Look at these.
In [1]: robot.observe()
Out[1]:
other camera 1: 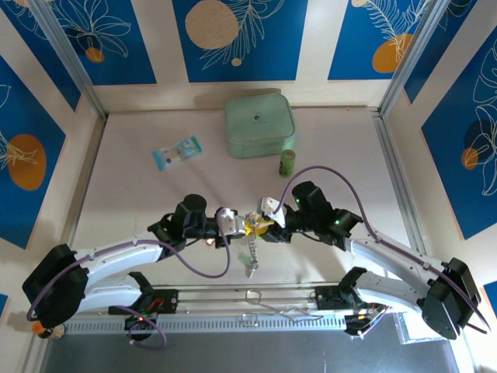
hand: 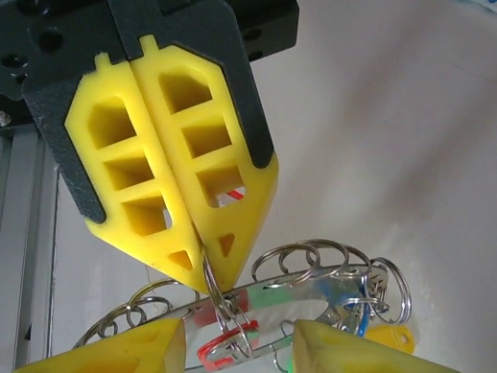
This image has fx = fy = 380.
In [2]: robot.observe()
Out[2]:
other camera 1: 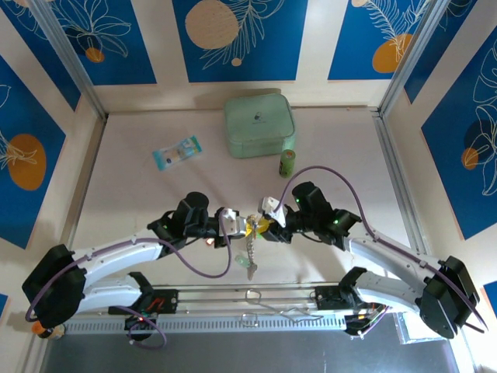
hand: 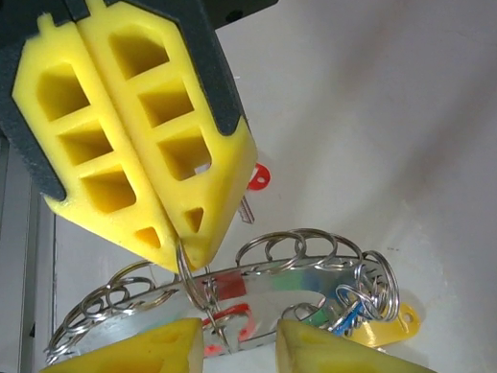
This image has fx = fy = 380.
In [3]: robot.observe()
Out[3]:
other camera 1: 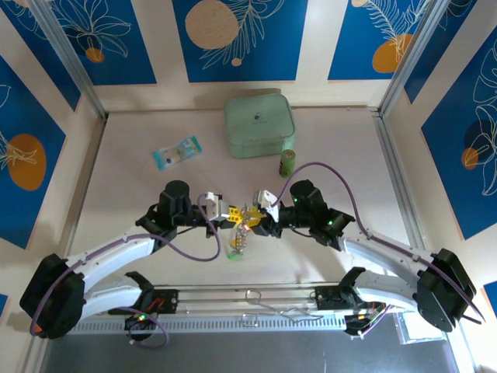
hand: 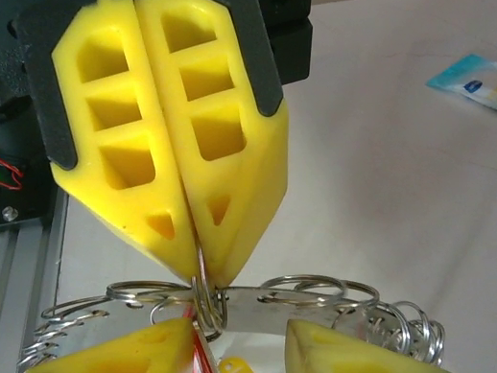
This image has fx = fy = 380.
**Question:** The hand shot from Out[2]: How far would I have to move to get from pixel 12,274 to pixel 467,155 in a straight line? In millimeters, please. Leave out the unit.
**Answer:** 342

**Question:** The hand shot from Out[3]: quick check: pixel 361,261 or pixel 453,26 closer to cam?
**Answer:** pixel 361,261

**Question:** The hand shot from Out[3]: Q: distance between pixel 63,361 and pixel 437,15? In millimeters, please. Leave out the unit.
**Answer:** 675

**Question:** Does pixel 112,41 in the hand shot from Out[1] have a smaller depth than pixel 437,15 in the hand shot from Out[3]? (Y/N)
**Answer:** Y

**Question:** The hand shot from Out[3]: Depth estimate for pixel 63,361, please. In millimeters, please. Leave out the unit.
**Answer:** 67

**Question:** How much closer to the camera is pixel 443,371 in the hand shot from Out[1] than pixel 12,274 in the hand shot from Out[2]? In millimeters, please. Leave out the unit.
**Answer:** 191

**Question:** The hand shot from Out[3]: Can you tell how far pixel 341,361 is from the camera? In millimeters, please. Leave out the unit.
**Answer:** 70

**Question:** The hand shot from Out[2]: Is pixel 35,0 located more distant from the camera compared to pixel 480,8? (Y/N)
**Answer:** N

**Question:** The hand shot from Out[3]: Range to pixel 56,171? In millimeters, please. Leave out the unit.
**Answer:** 77

